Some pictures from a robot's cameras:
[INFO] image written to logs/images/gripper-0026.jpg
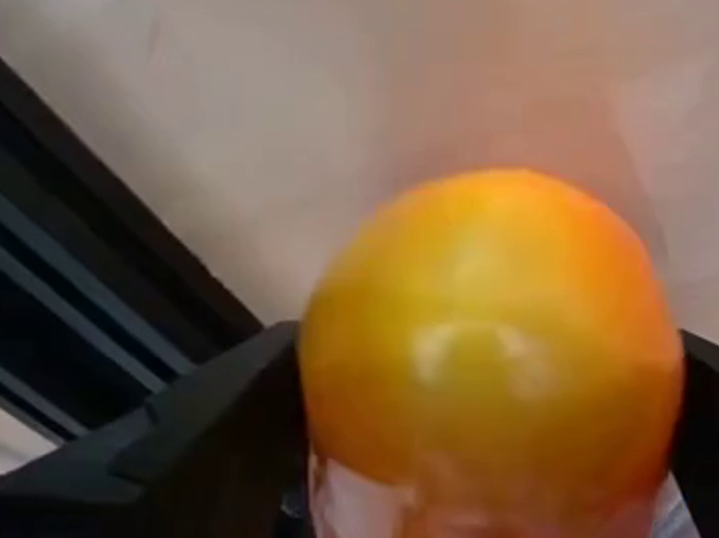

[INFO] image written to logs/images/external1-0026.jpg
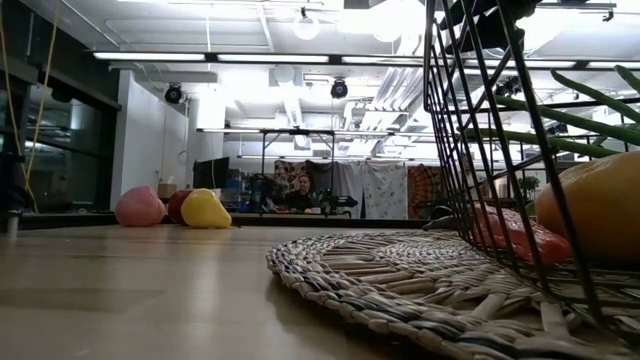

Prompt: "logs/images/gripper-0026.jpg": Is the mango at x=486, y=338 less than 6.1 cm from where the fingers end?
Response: yes

